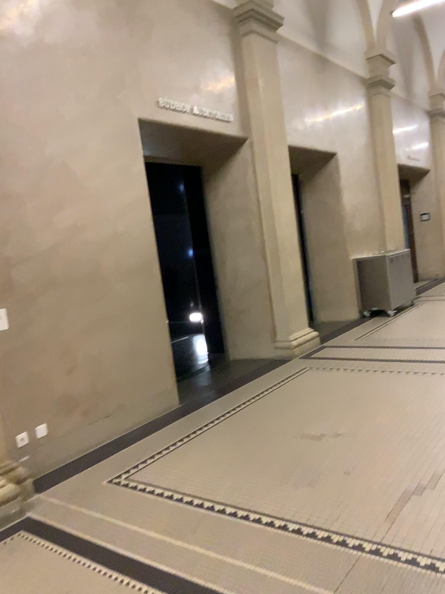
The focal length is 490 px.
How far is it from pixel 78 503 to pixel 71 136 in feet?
8.96

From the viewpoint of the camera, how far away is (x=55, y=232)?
3.81 metres

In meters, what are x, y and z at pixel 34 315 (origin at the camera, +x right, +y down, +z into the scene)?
(-1.37, 0.18, 3.62)

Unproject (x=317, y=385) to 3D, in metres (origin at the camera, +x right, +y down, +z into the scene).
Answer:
(0.93, 0.91, 4.77)

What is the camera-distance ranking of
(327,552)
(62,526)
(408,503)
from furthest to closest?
(62,526), (408,503), (327,552)

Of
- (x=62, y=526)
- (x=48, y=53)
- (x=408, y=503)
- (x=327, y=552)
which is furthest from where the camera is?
(x=48, y=53)

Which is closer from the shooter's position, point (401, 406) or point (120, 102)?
point (401, 406)

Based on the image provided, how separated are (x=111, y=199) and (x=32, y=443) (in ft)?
6.75

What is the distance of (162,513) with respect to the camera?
109 inches

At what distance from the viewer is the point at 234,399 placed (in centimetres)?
468

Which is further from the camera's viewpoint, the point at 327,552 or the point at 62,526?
the point at 62,526

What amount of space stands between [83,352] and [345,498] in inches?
90.1

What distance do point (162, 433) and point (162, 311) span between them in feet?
3.90

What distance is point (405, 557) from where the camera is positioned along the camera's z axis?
2141 mm

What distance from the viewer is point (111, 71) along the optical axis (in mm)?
4340

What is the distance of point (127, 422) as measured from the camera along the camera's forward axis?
4.30 m

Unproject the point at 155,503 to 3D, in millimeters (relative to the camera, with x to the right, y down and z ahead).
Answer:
(-387, 1246, 2893)

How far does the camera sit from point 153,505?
2869 mm

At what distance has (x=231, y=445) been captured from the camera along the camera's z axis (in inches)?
143

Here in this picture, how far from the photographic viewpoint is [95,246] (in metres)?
4.11

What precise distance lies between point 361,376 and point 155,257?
2345 millimetres

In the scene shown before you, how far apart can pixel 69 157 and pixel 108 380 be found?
1.85m

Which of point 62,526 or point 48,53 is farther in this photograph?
point 48,53
